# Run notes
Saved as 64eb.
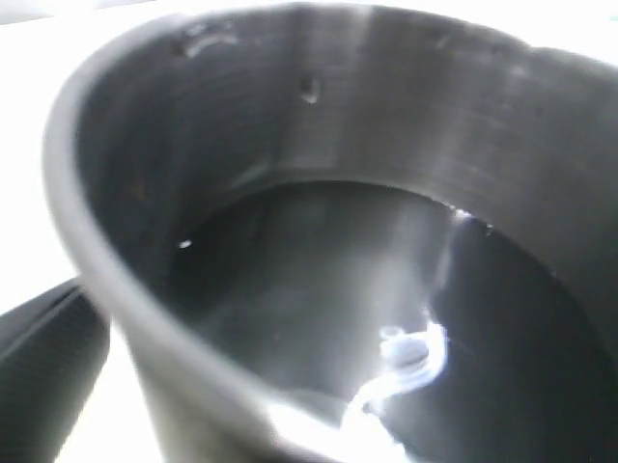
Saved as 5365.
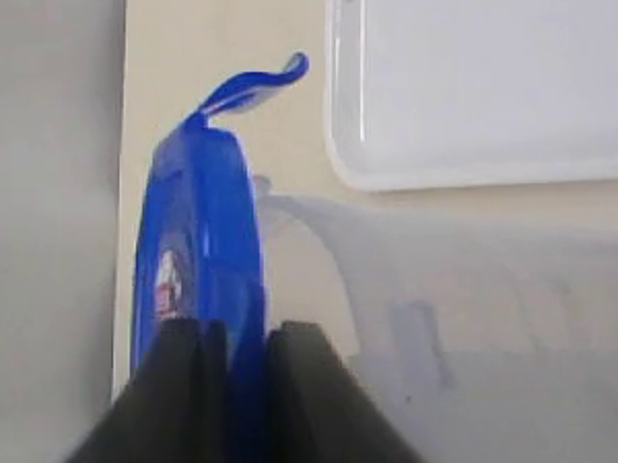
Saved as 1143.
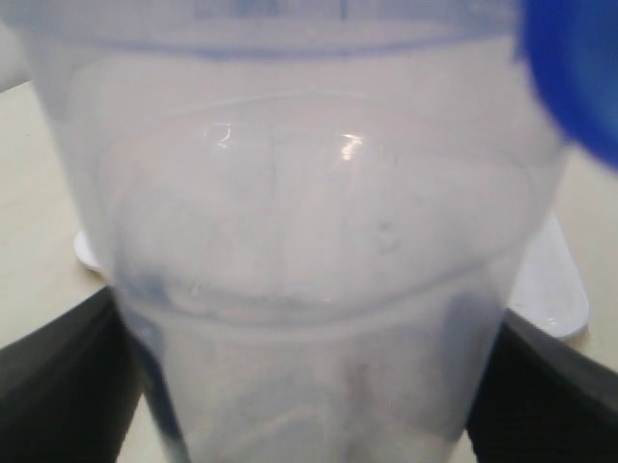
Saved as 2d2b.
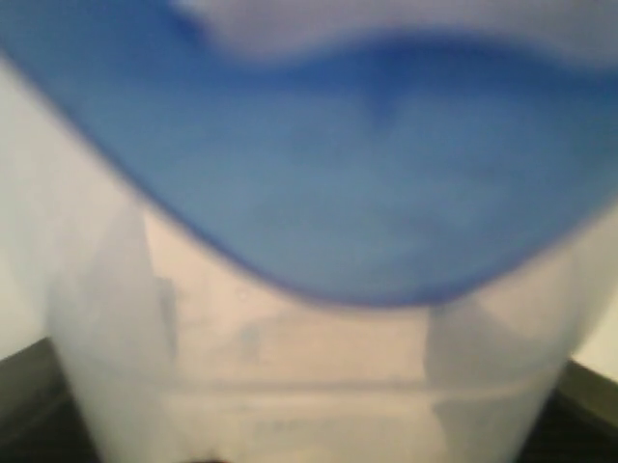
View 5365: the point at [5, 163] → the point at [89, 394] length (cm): 16
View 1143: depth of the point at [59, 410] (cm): 8
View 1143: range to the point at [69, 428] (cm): 8
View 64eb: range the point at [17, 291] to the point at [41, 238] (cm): 3
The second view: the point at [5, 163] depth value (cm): 62
